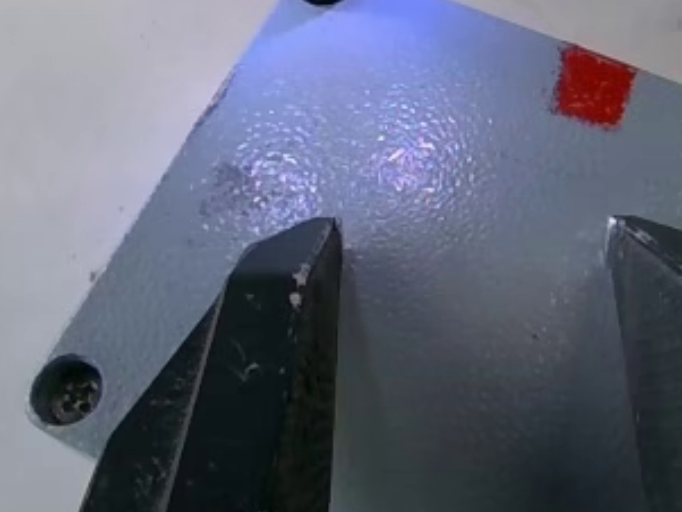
Q: 0.13 m — is the grey lid at 526,293 closer than that to the camera?
A: Yes
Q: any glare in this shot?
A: Yes, there are bright, speckled reflections in the upper middle of the image.
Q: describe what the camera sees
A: Two dark gripper fingers are over a glossy grey panel with a red square mark near one edge and a corner hole, on a whitish surface.
Q: Point 415,413 or point 118,504, which one's closer?
A: It's point 118,504.
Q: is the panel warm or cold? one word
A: Unknown
Q: How far from the camera would you say point 225,177 is in m? Round it.
A: Somewhere near 0.11 m.
